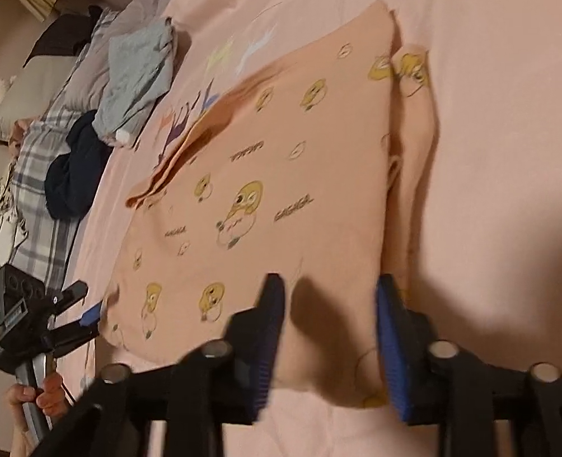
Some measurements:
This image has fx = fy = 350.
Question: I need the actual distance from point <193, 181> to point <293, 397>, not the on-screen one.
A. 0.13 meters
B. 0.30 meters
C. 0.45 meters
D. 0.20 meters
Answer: D

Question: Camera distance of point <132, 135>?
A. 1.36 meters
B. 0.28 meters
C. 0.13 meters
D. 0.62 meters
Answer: D

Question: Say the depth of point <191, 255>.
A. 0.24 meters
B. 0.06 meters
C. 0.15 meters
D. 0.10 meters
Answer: A

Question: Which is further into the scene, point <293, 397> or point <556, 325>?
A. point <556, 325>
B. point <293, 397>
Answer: B

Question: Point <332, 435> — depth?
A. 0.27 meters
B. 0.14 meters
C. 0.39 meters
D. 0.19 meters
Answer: B

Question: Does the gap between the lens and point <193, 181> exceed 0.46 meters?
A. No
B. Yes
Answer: A

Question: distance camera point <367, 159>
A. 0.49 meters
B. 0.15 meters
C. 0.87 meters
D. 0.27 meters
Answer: B

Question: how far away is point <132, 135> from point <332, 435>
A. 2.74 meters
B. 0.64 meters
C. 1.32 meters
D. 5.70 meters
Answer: B

